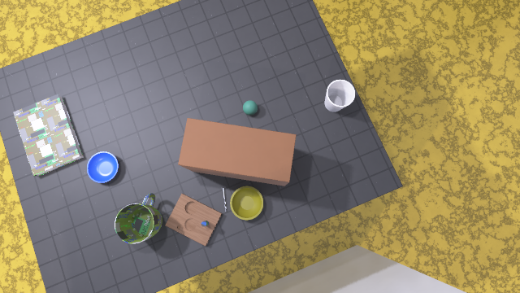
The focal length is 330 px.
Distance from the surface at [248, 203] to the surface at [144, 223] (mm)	274
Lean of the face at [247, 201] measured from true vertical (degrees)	89
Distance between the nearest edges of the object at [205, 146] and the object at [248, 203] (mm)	16
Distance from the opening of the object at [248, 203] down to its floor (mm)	26
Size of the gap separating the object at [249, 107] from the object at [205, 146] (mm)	65
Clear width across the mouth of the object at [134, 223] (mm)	88
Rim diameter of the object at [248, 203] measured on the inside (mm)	75
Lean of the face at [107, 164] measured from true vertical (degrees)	89
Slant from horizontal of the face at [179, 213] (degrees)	0
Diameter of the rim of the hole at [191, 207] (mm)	33
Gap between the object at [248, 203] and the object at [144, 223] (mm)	176
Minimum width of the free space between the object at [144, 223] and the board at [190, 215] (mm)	10
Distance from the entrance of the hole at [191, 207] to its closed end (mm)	8
